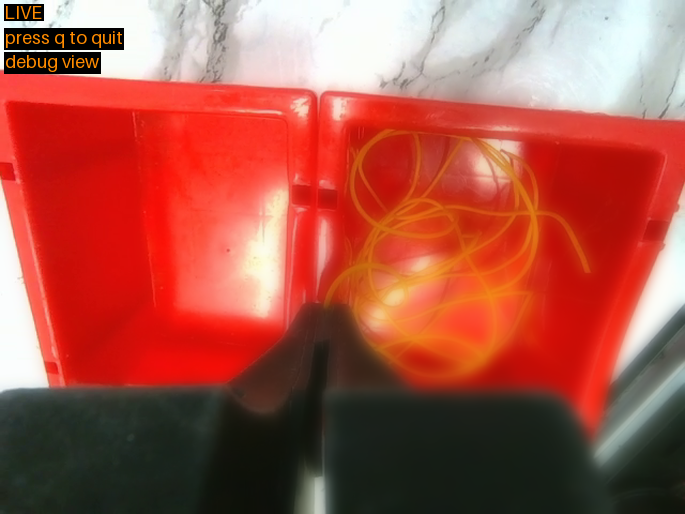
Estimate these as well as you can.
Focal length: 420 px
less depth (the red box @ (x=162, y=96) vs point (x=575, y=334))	red box @ (x=162, y=96)
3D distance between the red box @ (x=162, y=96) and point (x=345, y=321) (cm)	10
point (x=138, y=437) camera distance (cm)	3
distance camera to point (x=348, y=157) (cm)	14
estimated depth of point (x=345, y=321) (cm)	12
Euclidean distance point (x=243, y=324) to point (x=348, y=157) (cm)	15
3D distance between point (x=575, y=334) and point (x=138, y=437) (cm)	18
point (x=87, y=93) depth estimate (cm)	14
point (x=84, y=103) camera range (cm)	14
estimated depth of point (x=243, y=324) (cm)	26
